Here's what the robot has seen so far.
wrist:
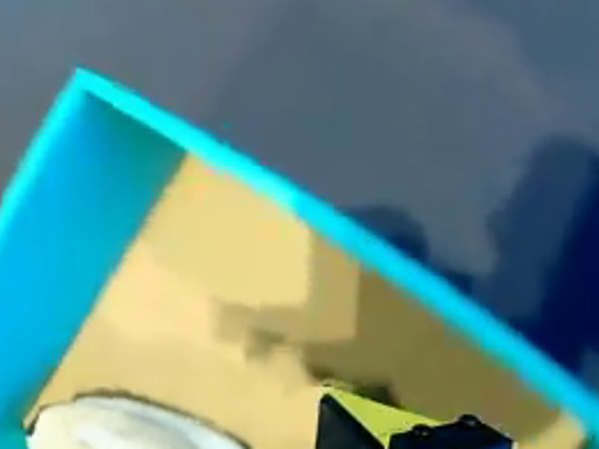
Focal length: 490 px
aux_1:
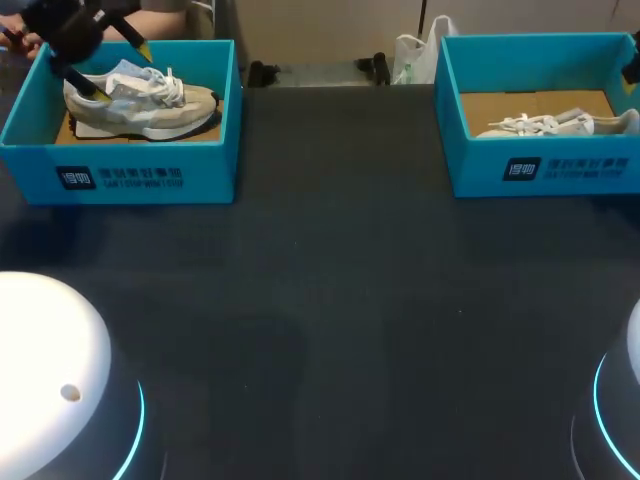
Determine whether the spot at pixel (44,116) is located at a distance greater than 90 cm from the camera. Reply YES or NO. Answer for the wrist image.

NO

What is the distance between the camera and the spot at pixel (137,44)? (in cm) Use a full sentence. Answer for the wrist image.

Looking through the camera, the spot at pixel (137,44) is about 36.0 cm away.

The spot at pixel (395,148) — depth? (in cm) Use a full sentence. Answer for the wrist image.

From where the picture was taken, the spot at pixel (395,148) is about 31.8 cm away.

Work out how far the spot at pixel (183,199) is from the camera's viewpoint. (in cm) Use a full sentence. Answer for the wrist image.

The depth at the spot at pixel (183,199) is 33.7 cm.

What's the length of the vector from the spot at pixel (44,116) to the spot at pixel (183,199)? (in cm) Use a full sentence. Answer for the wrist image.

The segment joining the spot at pixel (44,116) and the spot at pixel (183,199) has a length of 15.9 cm.

